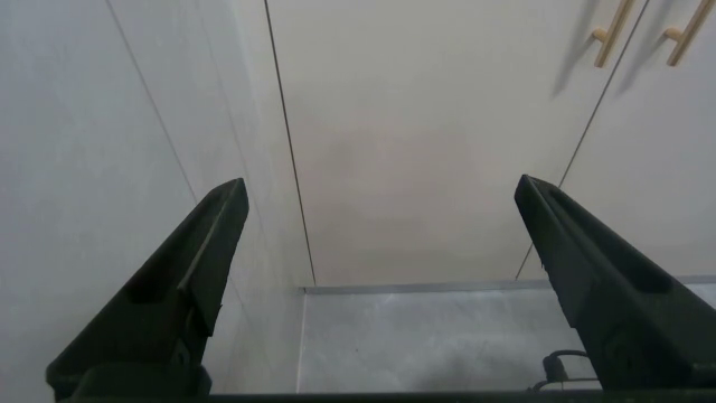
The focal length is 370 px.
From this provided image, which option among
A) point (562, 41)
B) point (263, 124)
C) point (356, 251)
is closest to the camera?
point (562, 41)

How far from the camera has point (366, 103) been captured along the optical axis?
1.440 feet

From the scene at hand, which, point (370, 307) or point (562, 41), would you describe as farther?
point (370, 307)

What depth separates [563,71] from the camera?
1.269ft

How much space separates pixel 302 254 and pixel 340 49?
1.265ft

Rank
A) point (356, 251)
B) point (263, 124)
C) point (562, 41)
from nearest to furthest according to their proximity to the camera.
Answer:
point (562, 41) → point (263, 124) → point (356, 251)

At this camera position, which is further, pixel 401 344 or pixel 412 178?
pixel 401 344

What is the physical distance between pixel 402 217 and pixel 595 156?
10.86 inches

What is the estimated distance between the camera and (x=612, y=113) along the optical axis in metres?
0.422

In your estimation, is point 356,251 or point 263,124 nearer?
point 263,124

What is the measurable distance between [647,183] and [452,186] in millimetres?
267

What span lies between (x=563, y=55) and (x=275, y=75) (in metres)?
0.314

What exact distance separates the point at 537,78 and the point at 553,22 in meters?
0.059

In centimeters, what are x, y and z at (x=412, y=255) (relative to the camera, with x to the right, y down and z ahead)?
(9.9, 9.1, 65.6)

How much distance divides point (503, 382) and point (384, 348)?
0.239 metres

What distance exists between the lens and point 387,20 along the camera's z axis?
14.45 inches

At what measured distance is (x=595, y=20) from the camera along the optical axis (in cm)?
35.2

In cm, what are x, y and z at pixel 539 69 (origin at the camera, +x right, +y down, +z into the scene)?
(19.6, -14.4, 38.8)

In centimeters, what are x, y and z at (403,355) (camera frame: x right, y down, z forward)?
(9.3, 30.4, 73.3)

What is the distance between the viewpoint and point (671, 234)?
583 millimetres

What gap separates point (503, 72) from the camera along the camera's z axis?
39.3 centimetres

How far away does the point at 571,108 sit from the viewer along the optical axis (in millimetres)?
418

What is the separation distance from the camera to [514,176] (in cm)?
50.2
